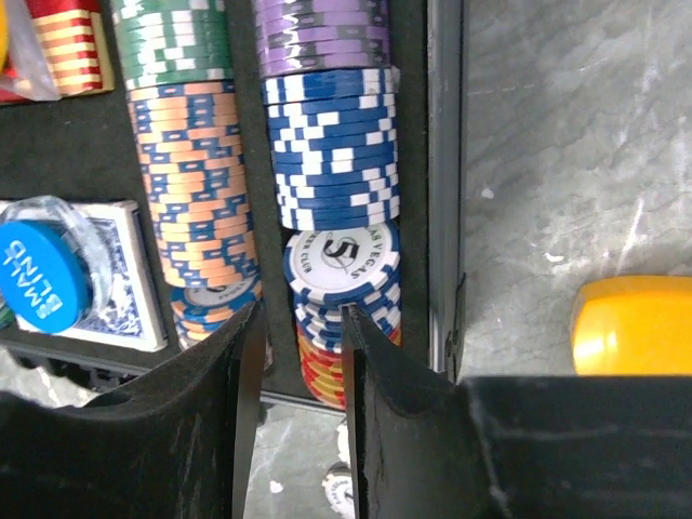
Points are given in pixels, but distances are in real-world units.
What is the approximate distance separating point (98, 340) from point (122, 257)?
5.0cm

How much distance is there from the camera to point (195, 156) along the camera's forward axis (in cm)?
14.8

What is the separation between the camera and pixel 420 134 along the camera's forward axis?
0.451ft

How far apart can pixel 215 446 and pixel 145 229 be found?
12.6 cm

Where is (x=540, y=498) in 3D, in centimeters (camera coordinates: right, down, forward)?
(1.2, 1.5, 3.0)

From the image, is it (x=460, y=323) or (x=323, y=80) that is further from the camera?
(x=460, y=323)

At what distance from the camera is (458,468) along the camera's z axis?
0.114 feet

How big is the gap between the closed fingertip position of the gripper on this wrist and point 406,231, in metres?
0.042

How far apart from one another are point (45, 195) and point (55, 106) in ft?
0.133

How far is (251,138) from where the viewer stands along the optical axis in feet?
0.505

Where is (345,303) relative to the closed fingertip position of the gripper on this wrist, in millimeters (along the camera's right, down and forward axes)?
(13, -4, 2)

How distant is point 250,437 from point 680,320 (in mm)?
141

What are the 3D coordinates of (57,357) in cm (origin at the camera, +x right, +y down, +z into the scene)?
(-14.8, 5.0, 23.1)

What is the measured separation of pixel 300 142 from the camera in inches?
5.18

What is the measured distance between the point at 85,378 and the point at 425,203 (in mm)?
235

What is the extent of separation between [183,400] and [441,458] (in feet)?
0.150

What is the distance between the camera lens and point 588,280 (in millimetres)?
184

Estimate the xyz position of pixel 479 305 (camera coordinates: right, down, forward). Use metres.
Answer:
(0.056, 0.019, 0.202)

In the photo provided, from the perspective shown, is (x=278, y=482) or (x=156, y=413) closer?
(x=156, y=413)

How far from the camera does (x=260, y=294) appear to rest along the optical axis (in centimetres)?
17.4

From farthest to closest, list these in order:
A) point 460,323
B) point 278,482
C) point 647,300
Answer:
point 278,482 → point 460,323 → point 647,300

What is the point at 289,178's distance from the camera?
5.43 inches

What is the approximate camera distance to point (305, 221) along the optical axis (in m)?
0.139

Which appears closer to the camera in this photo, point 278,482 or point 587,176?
point 587,176

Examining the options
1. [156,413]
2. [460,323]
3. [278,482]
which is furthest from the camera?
[278,482]

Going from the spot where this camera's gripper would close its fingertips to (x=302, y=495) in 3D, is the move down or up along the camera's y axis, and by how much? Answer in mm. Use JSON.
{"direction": "down", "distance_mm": 124}

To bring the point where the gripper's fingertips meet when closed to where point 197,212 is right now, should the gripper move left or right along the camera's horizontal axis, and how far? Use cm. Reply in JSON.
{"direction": "left", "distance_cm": 3.6}
